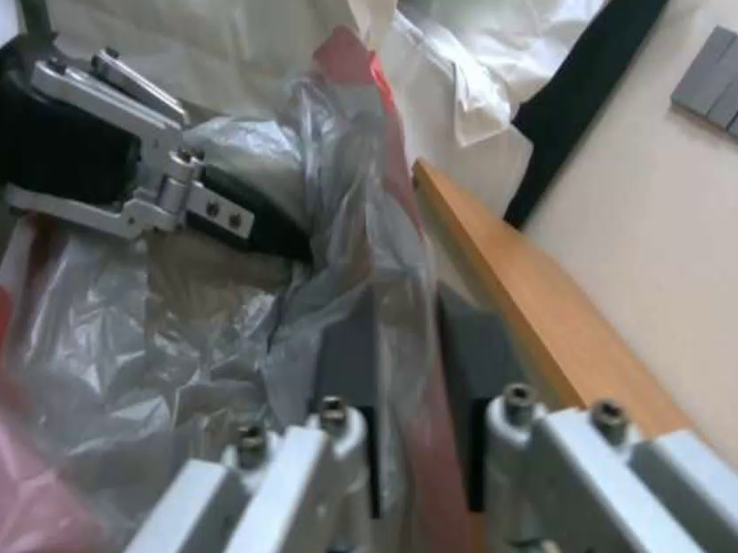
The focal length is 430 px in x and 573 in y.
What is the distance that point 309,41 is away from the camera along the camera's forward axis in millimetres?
419

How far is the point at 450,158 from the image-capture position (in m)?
0.612

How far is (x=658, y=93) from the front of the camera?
62.9 cm

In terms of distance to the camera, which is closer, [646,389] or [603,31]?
[646,389]

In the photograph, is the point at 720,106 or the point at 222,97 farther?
the point at 720,106

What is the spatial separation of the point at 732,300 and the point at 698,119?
19.8 centimetres

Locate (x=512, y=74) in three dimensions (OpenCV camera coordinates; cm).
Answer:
(21.1, -22.4, 62.4)

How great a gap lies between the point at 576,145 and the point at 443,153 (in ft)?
0.896

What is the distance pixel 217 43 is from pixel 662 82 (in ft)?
2.050

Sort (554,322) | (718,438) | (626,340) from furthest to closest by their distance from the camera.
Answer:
(626,340)
(718,438)
(554,322)

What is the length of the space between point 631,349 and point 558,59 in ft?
1.085

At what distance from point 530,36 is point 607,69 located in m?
0.137

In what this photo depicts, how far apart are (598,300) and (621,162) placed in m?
0.167

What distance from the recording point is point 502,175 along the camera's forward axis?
2.213ft

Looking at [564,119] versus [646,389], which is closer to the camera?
[646,389]

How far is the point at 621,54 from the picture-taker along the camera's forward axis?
0.647 metres

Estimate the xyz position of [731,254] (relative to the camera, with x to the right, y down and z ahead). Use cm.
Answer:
(45.1, -2.1, 52.1)

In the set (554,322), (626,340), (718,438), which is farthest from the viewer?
(626,340)

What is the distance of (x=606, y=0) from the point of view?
619 mm

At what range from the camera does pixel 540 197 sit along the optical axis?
0.753 meters

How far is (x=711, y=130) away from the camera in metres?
0.565

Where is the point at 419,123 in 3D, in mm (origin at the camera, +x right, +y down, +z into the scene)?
(69, -156, 578)

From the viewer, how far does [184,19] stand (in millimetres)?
396
